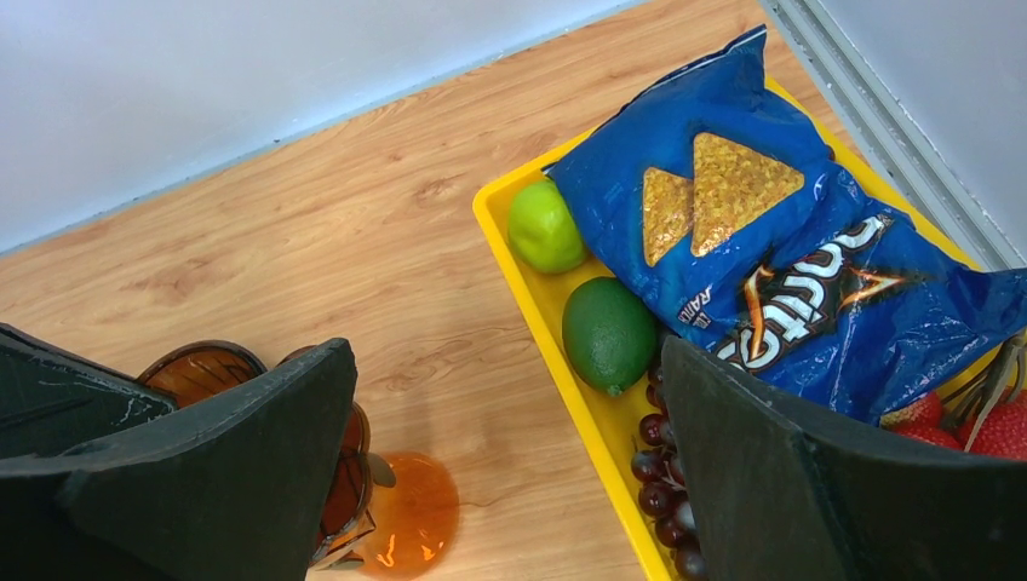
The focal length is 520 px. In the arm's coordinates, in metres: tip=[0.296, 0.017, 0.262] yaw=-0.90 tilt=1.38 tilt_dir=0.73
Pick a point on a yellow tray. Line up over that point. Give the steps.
Yellow tray: pixel (601, 429)
Going straight down, the gripper lands at: (595, 461)
Gap right in the image ≈ 0.003 m
Gap up in the image ≈ 0.023 m
Image right, in the arm's axes = (cos(yaw), sin(yaw)) = (cos(-0.90), sin(-0.90)) = (0.622, -0.783)
Image up, in the arm's axes = (-sin(yaw), cos(yaw)) = (0.783, 0.622)
Move = gap right * image right + gap up * image up = 0.003 * (0.622, -0.783) + 0.023 * (0.783, 0.622) = (0.020, 0.012) m
Goal = tip + move = (0.296, 0.017) + (0.020, 0.012) = (0.316, 0.029) m
Distance to move = sqrt(0.020^2 + 0.012^2) = 0.023 m
Lined up before moving (within 0.02 m)? 0.023 >= 0.02, so no
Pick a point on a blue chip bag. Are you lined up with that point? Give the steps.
Blue chip bag: pixel (825, 299)
Going straight down, the gripper lands at: (595, 461)
Gap right in the image ≈ 0.133 m
Gap up in the image ≈ 0.068 m
Image right, in the arm's axes = (cos(yaw), sin(yaw)) = (cos(-0.90), sin(-0.90)) = (0.622, -0.783)
Image up, in the arm's axes = (-sin(yaw), cos(yaw)) = (0.783, 0.622)
Move = gap right * image right + gap up * image up = 0.133 * (0.622, -0.783) + 0.068 * (0.783, 0.622) = (0.136, -0.062) m
Goal = tip + move = (0.296, 0.017) + (0.136, -0.062) = (0.432, -0.045) m
Distance to move = sqrt(0.136^2 + (-0.062)^2) = 0.149 m
Lined up (within 0.02 m)? 0.149 >= 0.02, so no
